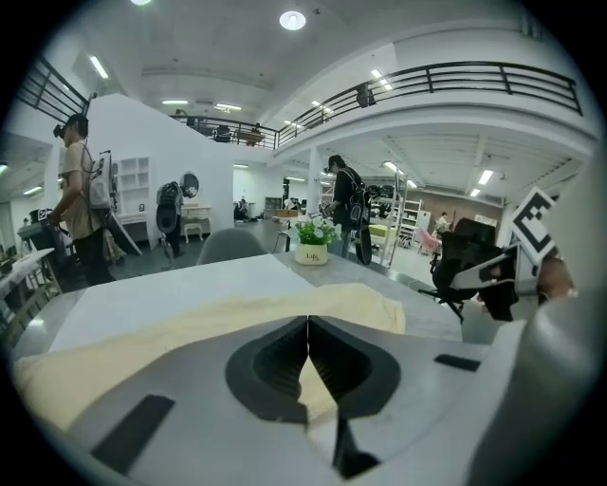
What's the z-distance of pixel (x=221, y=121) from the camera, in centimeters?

about 363.8 centimeters

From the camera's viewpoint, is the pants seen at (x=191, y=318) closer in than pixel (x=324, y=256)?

yes

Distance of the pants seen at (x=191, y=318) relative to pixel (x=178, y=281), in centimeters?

about 18.1 centimeters

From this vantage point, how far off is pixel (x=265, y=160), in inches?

about 195.5 inches

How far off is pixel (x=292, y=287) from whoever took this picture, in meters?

about 0.394 meters

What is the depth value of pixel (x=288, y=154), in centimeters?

about 425.3 centimeters

